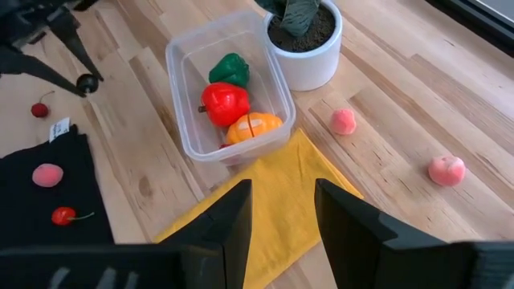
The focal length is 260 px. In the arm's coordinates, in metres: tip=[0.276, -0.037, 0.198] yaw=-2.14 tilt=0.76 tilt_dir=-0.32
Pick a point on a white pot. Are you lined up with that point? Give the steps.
White pot: at (306, 48)
Spot straight below the gripper: (314, 226)
Error right in the image ≈ 0.008 m, ignoring height (the point only appears left of the landing spot because of the viewpoint)
Error up in the image ≈ 0.190 m
Image right, in the arm's axes = (cos(yaw), sin(yaw)) = (cos(-2.14), sin(-2.14)) = (-0.539, -0.842)
Image up, in the arm's axes = (-sin(yaw), cos(yaw)) = (0.842, -0.539)
Move = error right × image right + error up × image up = 0.008 × (-0.539, -0.842) + 0.190 × (0.842, -0.539) = (0.156, -0.109) m
Goal = tip + move = (0.276, -0.037) + (0.156, -0.109) = (0.432, -0.146) m
Distance to move = √(0.156² + (-0.109)²) = 0.190 m
Lined up (within 0.02 m)? 0.190 ≥ 0.02, so no
